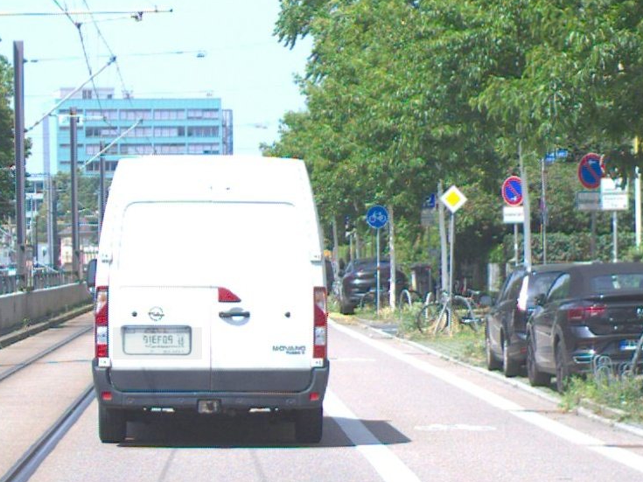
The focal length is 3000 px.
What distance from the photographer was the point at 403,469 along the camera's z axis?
77.3 feet

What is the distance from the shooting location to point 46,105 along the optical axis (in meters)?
76.1

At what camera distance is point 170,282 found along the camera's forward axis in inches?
987

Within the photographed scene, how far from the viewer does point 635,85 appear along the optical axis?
32.1 meters

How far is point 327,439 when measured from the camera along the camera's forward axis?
84.0ft

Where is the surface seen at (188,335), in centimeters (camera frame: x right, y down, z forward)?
(-111, 78, 2500)

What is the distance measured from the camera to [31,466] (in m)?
23.8

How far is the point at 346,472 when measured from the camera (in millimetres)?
23074

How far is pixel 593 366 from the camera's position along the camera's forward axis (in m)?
34.8

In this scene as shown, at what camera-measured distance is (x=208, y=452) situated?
25.4 meters
